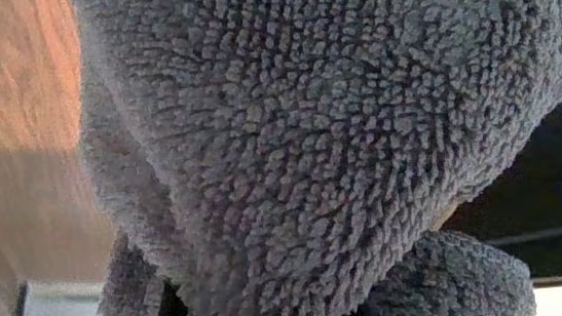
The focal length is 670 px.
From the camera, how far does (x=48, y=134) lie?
630 mm

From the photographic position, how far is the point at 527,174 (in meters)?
0.38

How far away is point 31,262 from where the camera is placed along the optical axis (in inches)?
32.73

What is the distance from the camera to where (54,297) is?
893 millimetres

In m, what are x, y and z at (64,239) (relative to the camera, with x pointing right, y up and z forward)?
(-0.263, -0.099, 0.783)

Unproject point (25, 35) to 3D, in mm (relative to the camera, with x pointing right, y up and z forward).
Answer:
(-204, 98, 525)

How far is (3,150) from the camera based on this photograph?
2.122ft

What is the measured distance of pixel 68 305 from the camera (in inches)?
36.00

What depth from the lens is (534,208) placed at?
1.192 feet

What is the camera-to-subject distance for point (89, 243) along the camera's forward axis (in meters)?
0.80

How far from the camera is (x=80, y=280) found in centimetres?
87.2
